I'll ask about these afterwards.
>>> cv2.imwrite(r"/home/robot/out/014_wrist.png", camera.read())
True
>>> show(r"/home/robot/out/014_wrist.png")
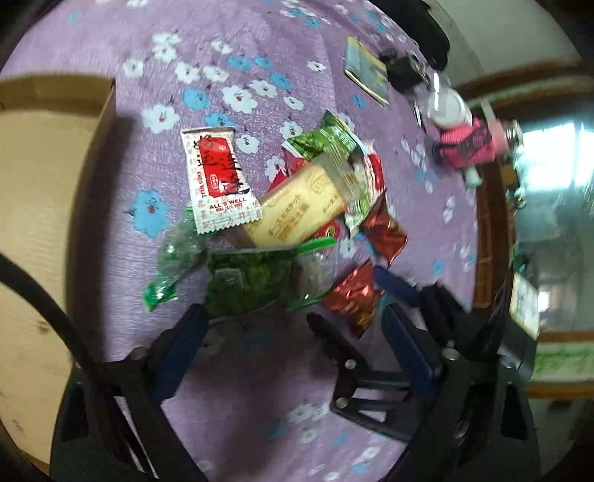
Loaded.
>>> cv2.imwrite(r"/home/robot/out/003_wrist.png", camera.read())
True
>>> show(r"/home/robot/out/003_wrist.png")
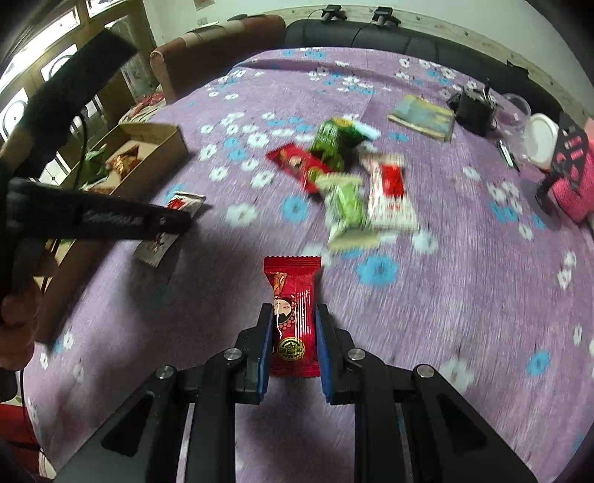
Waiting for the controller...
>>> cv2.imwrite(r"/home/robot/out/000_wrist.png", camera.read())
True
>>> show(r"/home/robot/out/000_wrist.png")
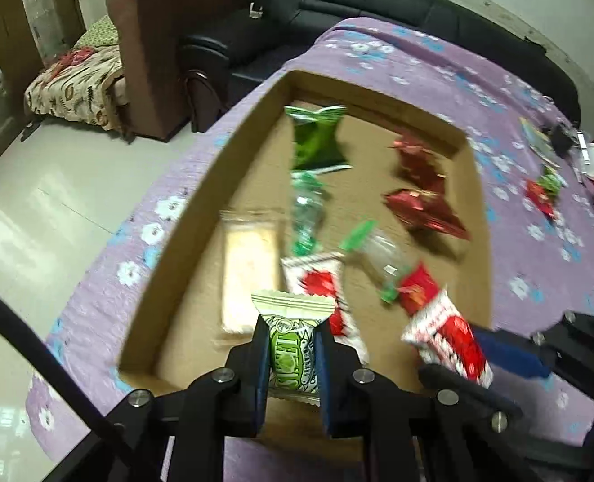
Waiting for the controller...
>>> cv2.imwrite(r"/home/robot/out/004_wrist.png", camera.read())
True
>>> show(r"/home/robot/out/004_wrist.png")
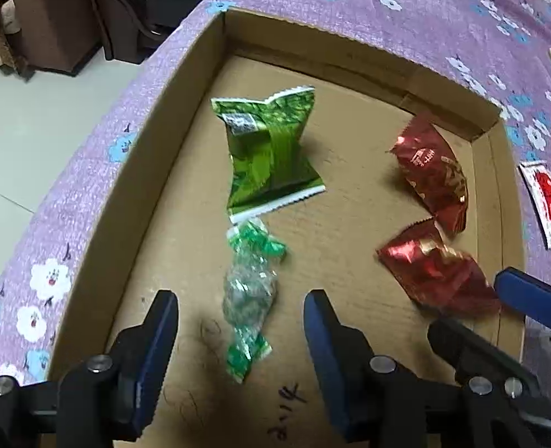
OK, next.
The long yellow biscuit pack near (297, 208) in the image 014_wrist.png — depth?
14.1cm

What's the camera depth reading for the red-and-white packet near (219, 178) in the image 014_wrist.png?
12.5cm

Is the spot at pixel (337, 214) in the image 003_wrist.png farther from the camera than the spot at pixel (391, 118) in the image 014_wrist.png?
No

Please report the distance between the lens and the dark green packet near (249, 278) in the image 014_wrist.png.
11.0cm

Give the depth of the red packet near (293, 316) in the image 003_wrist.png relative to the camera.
11.0cm

